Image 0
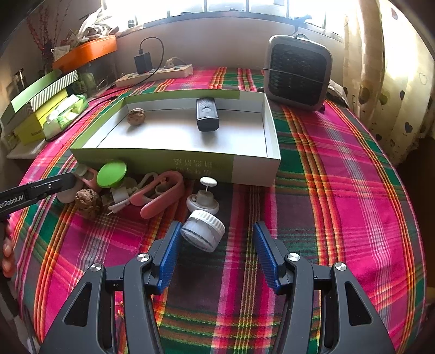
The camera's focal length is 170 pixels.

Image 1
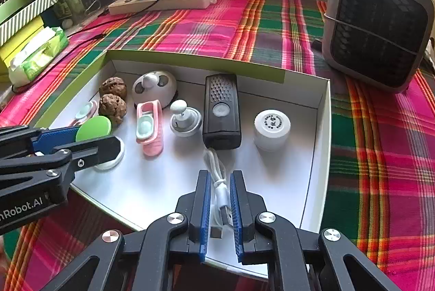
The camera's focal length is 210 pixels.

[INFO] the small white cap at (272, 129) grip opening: 2.6cm
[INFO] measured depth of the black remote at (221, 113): 15.3cm
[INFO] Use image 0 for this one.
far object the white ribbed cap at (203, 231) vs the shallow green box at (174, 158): the shallow green box
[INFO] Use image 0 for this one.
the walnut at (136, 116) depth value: 21.5cm
